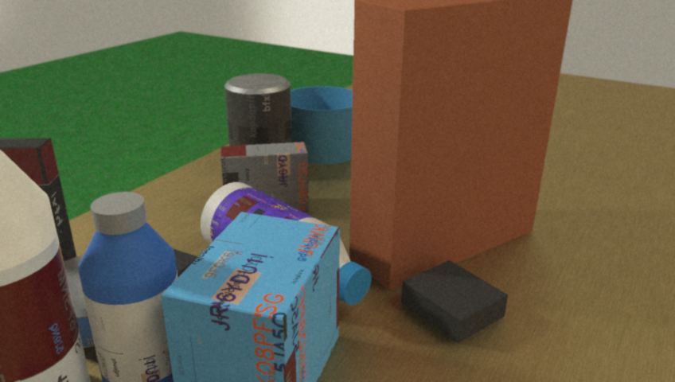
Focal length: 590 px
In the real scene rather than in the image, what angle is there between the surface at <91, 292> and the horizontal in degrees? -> approx. 90 deg
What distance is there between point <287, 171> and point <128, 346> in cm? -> approx. 27.4 cm
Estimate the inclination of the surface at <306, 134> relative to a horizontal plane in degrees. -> approx. 89 deg
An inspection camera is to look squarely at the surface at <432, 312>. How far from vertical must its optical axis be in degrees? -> approx. 90 deg
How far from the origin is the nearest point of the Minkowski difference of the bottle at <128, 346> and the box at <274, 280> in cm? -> approx. 1.4 cm
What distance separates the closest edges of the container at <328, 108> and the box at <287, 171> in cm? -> approx. 9.5 cm
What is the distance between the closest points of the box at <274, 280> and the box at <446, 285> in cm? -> approx. 6.6 cm
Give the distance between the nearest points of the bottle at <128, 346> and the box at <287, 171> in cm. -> approx. 19.6 cm
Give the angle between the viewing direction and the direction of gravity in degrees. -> approx. 64 deg
